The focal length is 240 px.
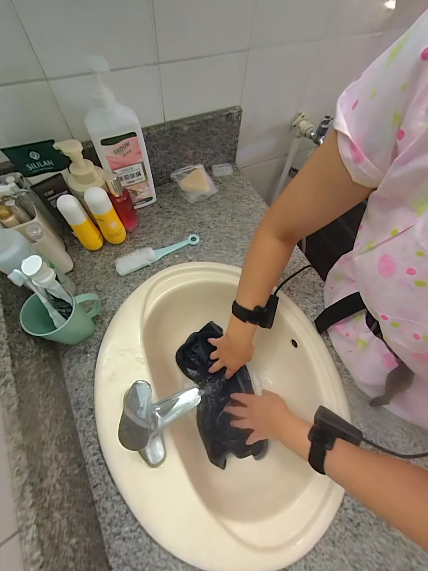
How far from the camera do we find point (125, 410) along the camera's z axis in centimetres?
37.8

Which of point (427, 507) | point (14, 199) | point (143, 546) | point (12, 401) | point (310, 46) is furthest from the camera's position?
point (310, 46)

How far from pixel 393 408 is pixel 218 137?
698 mm

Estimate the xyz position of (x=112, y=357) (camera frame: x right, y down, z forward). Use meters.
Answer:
(-0.194, 0.139, 0.460)

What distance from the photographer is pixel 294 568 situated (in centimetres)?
36.4

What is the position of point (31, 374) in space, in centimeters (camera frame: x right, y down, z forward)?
(-27.7, 13.5, 36.4)

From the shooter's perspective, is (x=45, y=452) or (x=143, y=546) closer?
(x=45, y=452)

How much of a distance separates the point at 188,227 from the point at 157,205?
0.348 ft

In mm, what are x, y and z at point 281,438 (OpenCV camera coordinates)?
(114, 259, 407)

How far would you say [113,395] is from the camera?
0.440 m

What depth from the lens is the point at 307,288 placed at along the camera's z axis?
1.862 feet

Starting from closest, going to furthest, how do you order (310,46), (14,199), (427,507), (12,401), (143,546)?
(427,507) < (12,401) < (143,546) < (14,199) < (310,46)

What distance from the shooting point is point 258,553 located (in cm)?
36.1

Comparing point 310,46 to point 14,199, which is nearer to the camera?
point 14,199

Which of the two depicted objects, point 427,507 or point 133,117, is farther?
point 133,117

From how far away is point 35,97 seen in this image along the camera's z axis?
41.5 centimetres

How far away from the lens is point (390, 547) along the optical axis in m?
0.383

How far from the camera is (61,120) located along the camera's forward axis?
455mm

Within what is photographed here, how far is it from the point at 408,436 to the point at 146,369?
1.660 ft

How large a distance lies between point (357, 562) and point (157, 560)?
309 mm

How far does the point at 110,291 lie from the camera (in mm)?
536

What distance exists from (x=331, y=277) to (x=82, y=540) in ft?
1.948

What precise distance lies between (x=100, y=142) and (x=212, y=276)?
1.118 feet
